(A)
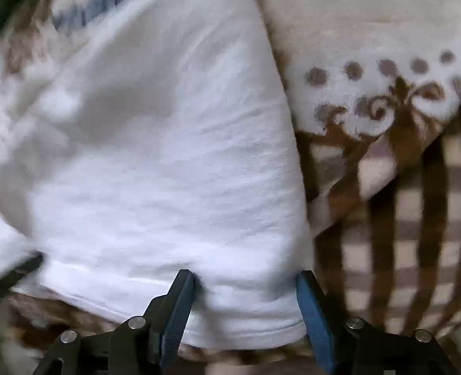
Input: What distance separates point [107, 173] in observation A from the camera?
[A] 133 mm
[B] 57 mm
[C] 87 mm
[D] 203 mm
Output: A
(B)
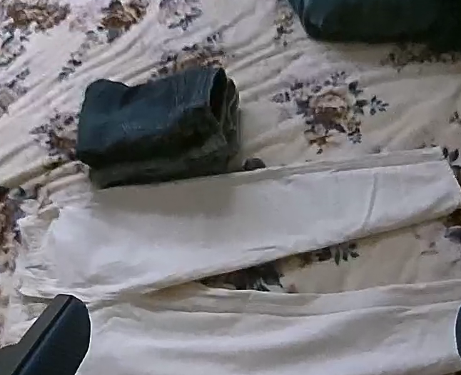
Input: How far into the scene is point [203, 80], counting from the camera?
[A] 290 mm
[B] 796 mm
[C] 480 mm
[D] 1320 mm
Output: B
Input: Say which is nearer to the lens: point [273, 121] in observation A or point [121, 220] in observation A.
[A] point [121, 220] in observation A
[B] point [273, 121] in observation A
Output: B
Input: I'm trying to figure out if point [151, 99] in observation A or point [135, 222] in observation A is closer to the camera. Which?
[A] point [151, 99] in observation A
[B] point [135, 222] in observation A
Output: A
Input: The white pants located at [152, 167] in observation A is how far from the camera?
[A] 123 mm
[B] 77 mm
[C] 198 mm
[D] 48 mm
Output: A
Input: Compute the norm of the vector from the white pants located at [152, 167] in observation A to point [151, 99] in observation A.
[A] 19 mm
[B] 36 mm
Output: B
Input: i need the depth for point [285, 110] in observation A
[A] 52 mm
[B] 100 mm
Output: B
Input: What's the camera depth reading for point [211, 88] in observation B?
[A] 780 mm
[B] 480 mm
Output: A
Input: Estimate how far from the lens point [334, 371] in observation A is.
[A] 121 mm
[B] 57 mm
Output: B
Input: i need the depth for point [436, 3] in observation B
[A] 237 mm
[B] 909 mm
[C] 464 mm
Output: B
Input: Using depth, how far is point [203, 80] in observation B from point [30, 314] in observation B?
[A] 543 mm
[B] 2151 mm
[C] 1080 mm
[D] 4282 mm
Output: A
